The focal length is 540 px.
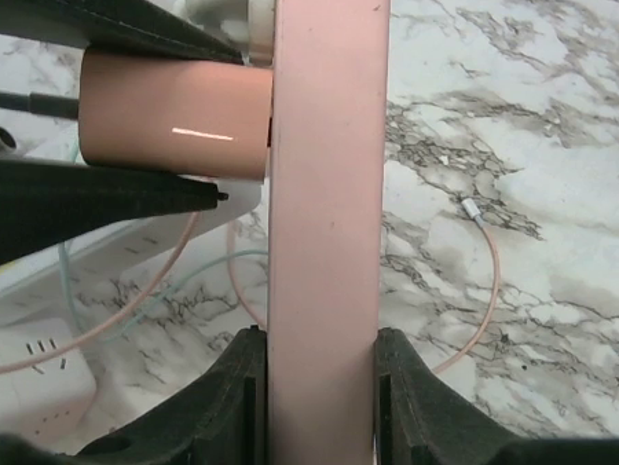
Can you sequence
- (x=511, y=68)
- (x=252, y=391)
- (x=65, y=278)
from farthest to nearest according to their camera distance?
(x=511, y=68), (x=65, y=278), (x=252, y=391)

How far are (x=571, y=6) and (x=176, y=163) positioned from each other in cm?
45.6

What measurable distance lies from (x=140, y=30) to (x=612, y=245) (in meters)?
0.353

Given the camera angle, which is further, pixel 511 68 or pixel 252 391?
pixel 511 68

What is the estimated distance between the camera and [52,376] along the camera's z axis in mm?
307

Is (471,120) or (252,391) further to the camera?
(471,120)

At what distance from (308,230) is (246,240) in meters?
0.269

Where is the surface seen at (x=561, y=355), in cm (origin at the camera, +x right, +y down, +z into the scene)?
(16.4, 8.0, 33.4)

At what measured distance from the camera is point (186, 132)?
0.125 meters

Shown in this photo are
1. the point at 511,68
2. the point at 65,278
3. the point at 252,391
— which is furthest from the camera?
the point at 511,68

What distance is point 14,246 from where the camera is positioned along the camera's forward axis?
0.314ft

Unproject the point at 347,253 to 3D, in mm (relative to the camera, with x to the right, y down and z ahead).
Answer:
(9, 5, 127)

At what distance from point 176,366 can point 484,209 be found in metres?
0.240

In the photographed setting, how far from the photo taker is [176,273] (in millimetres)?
386

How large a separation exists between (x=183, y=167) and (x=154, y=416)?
6.0 centimetres

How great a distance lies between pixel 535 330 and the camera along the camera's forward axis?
34.3cm

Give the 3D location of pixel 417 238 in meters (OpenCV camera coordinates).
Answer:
(0.077, 0.005, 0.380)

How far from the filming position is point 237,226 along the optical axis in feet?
1.303

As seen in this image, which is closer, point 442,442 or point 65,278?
point 442,442

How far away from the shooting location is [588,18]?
45.2 cm

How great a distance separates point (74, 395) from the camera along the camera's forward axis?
0.314 metres

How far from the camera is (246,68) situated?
0.129m

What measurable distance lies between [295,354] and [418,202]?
0.283m
